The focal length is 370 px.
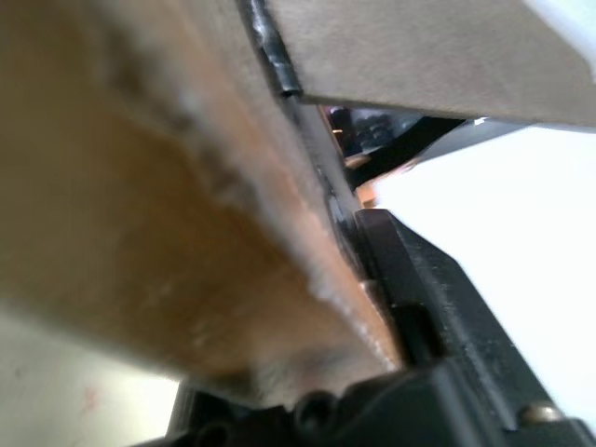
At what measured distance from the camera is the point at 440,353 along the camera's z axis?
0.063 metres

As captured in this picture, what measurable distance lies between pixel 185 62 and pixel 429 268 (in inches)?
2.12

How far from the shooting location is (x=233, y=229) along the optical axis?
0.047 m

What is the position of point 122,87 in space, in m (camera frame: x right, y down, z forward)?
(-0.017, -0.014, 0.037)

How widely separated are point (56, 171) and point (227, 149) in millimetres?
19

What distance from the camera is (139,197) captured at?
43 millimetres

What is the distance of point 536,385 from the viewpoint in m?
0.061

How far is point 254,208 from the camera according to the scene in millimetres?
46

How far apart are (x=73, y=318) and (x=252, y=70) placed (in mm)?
51

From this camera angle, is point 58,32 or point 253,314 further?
point 253,314

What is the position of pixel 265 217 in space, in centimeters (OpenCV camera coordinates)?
(-0.3, -0.1, 4.7)

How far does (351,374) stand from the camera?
0.071m

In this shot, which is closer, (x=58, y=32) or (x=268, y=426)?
(x=58, y=32)

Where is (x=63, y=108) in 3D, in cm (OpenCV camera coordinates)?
(-2.3, -1.1, 3.6)

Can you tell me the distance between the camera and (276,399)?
7.1 cm

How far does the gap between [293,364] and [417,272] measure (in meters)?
0.028

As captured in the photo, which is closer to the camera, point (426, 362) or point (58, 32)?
point (58, 32)

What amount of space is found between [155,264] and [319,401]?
3.1cm

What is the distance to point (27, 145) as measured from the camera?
1.47 inches

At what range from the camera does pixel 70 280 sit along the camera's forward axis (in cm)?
4.8
